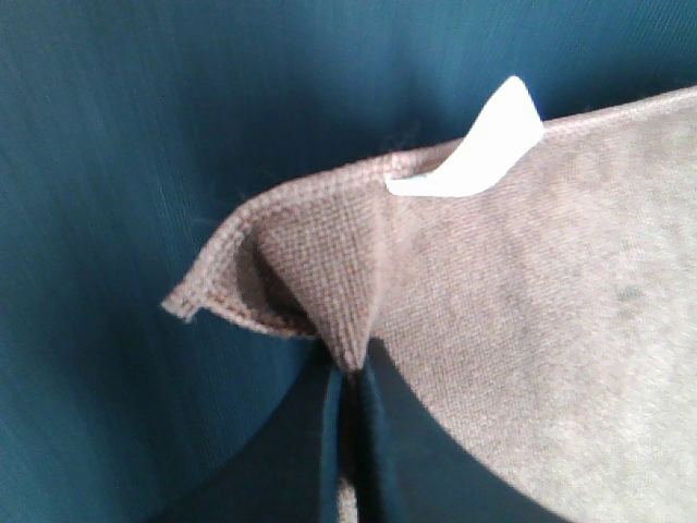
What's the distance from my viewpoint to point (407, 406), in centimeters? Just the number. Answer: 8.8
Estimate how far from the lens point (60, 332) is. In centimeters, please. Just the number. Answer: 15.6
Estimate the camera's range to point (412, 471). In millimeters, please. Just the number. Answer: 70
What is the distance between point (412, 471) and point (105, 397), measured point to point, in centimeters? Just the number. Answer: 12.1
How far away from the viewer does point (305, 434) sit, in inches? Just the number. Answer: 3.1
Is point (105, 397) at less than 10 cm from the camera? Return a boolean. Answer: False
